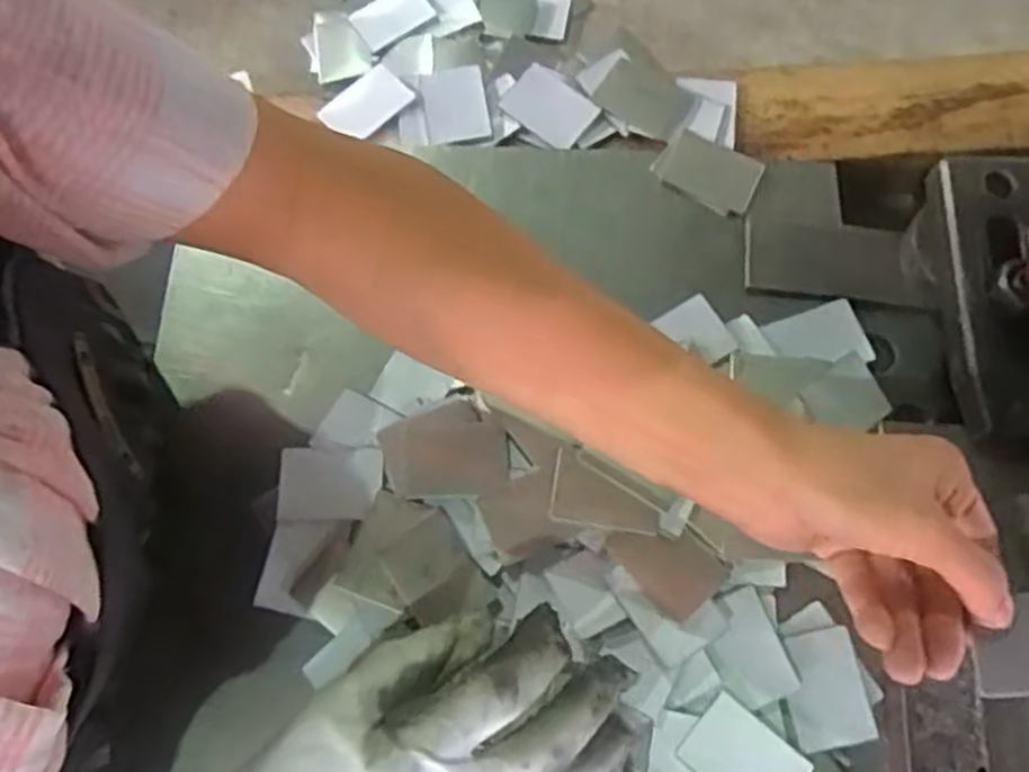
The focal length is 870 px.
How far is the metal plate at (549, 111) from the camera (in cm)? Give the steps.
Endpoints: (518, 79), (583, 134)
True size: about 4.7 cm
Size in pixels = sqrt((583 - 518)^2 + (134 - 79)^2) = 85 px
Depth = focal length * true size / size in pixels = 870 * 4.7 / 85 = 48.1 cm
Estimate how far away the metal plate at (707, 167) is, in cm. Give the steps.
Endpoints: (658, 156), (753, 197)
True size: about 5.5 cm
Size in pixels = sqrt((753 - 658)^2 + (197 - 156)^2) = 103 px
Depth = focal length * true size / size in pixels = 870 * 5.5 / 103 = 46.5 cm
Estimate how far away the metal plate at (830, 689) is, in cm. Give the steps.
Endpoints: (810, 632), (841, 748)
True size: about 5.2 cm
Size in pixels = sqrt((841 - 810)^2 + (748 - 632)^2) = 120 px
Depth = focal length * true size / size in pixels = 870 * 5.2 / 120 = 37.7 cm
